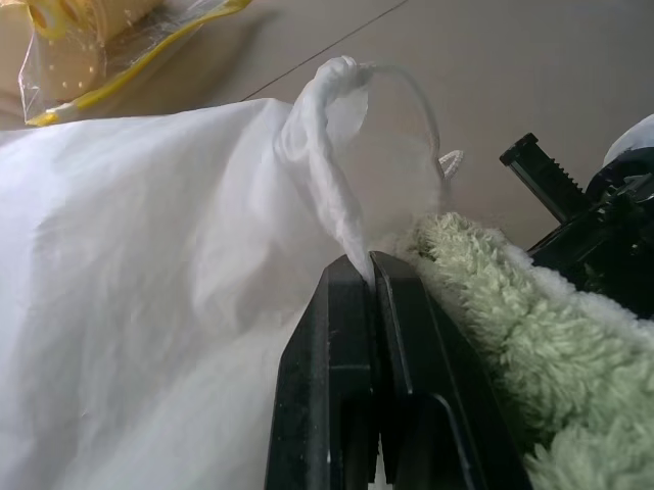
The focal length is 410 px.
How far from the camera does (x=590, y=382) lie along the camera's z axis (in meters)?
0.062

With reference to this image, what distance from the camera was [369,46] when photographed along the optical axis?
0.864 feet

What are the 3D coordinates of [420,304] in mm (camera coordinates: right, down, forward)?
(16, 10, 68)

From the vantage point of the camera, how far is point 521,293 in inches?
2.88

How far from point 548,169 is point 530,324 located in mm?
96

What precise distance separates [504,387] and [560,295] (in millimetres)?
20

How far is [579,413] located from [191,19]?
300mm

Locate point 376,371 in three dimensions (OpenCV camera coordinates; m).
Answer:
(0.008, 0.019, 0.061)

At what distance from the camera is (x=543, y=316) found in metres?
0.069

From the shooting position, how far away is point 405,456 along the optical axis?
0.060 meters

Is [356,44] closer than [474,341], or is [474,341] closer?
[474,341]

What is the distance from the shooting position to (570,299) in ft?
0.234

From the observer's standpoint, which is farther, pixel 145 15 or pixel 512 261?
pixel 145 15

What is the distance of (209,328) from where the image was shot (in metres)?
0.094

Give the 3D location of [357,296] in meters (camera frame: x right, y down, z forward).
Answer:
(0.005, 0.009, 0.070)

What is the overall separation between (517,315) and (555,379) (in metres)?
0.012

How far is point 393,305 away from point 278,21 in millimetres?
273

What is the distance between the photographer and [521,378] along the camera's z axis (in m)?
0.068

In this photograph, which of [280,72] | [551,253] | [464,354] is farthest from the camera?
[280,72]

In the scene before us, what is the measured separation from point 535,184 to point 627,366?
9.7 centimetres

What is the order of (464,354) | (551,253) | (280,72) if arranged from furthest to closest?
(280,72) > (551,253) > (464,354)

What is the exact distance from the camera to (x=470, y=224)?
93 millimetres

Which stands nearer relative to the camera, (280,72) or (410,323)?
(410,323)
